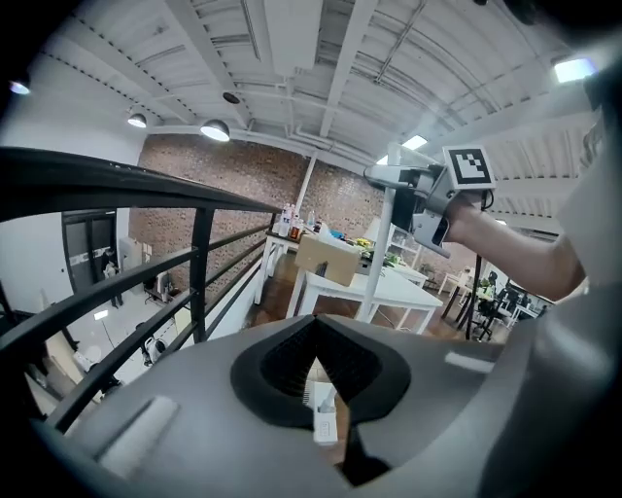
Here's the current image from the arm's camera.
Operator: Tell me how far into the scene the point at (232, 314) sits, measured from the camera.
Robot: Its depth is about 0.99m.
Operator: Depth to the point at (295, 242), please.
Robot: Maybe 1.28m.
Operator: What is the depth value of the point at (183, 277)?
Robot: Depth: 3.45m.
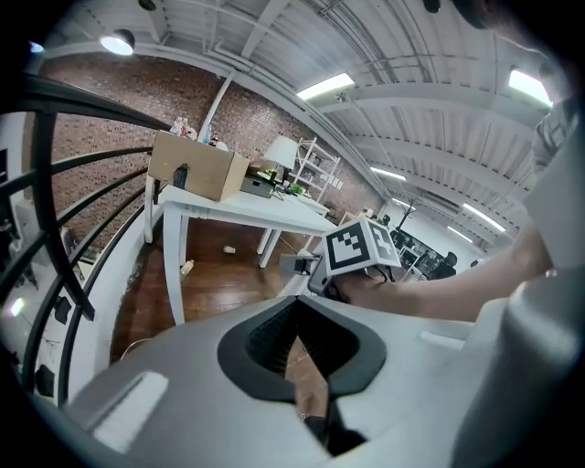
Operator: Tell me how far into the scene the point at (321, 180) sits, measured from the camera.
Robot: Its depth is about 4.07m.
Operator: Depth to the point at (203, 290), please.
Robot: Maybe 0.84m.
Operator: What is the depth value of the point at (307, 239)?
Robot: Depth: 2.51m.
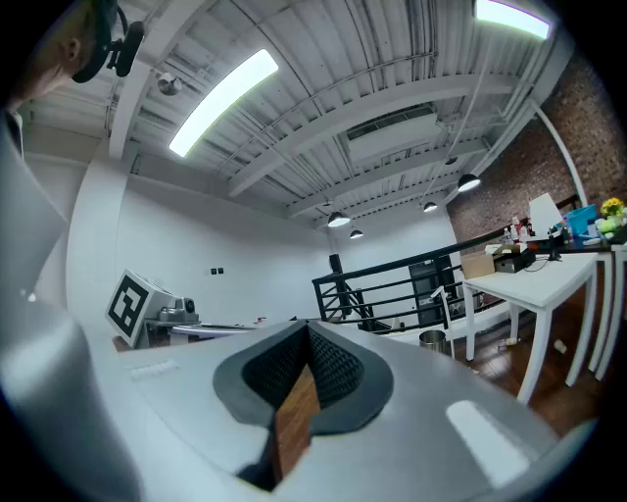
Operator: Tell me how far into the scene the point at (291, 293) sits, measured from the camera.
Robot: Its depth is about 3.55m.
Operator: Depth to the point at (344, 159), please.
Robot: Maybe 2.62m.
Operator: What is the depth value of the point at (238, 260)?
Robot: Depth: 2.46m.
